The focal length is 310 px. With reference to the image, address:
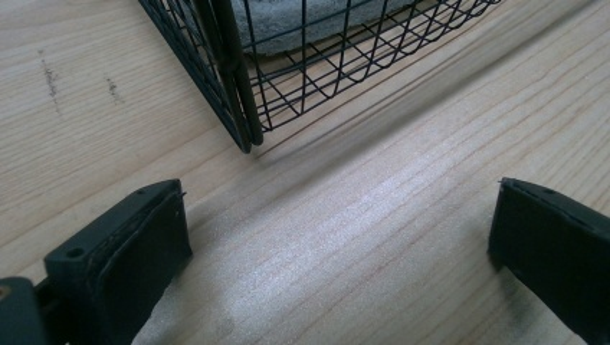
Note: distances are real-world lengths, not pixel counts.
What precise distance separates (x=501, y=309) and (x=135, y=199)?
10.2cm

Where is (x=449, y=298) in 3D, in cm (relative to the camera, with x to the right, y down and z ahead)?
(4.2, 3.7, 9.0)

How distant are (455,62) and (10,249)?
175 mm

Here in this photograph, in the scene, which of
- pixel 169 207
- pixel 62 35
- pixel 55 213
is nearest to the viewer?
pixel 169 207

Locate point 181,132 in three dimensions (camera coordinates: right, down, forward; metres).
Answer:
(-0.046, -0.015, 0.117)

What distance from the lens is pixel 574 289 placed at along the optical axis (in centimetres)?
6.5

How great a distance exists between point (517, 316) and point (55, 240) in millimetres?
141

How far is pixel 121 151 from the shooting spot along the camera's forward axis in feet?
0.370

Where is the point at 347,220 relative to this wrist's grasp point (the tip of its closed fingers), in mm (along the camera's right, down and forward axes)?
(4, 8, -12)

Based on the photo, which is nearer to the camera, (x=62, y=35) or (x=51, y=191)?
(x=51, y=191)

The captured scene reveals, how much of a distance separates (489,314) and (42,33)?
0.681 feet

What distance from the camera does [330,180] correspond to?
10.8 centimetres

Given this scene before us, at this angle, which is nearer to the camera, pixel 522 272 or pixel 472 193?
pixel 522 272

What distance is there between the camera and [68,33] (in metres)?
0.141

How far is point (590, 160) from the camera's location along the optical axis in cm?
11.1

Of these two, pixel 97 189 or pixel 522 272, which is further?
pixel 97 189

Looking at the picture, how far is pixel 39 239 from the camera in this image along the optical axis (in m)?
0.098

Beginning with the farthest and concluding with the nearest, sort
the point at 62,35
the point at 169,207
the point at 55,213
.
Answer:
the point at 62,35
the point at 55,213
the point at 169,207

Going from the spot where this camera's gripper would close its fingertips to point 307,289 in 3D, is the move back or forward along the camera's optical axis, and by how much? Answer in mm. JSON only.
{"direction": "back", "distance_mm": 22}

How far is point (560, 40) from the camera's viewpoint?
0.453ft

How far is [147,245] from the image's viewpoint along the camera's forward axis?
67 millimetres

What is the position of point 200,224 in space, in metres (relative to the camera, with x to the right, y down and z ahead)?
(-0.034, 0.017, 0.101)

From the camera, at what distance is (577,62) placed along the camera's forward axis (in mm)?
132

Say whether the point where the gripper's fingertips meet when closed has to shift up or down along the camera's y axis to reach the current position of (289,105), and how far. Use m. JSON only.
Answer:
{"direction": "up", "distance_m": 0.033}

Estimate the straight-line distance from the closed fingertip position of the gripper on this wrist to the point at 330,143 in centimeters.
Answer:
1.8

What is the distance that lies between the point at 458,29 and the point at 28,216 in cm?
18.4

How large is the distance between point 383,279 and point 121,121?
0.361 ft
